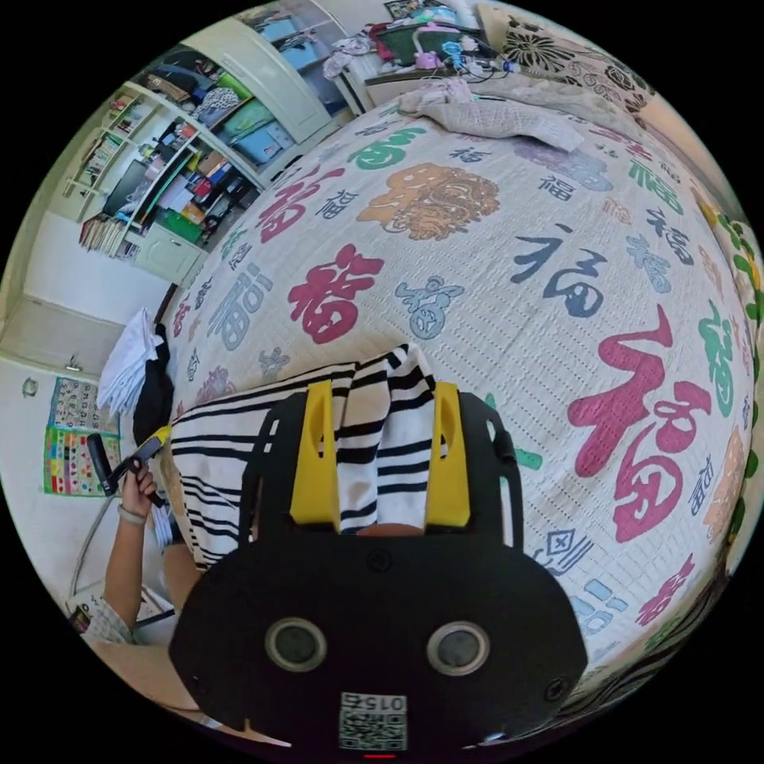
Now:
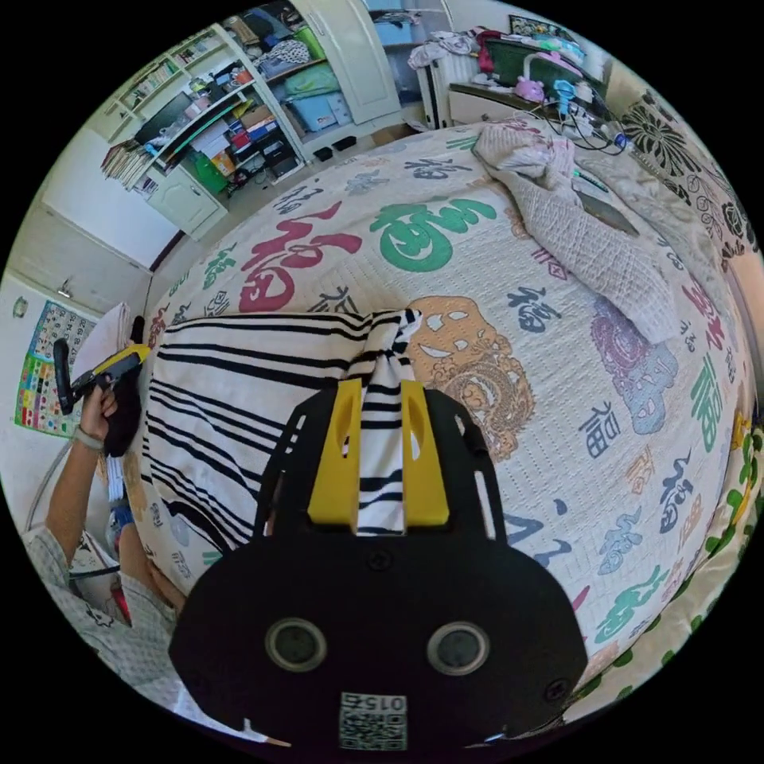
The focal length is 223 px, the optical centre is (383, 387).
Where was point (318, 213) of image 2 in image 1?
[304, 175]
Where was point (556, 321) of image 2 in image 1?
[489, 154]
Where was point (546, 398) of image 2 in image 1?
[504, 180]
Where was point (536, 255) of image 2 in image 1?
[461, 137]
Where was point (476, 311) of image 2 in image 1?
[434, 165]
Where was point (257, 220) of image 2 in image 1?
[253, 205]
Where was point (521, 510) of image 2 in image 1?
[535, 231]
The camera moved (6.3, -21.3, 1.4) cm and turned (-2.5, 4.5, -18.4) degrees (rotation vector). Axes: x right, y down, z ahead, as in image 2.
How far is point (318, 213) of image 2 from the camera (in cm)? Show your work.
Same point in image 1: (304, 175)
Lens distortion: too large to triangulate
Estimated depth ~ 27.8 cm
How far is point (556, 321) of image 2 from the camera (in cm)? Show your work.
Same point in image 1: (489, 154)
Lens distortion: too large to triangulate
Estimated depth ~ 17.8 cm
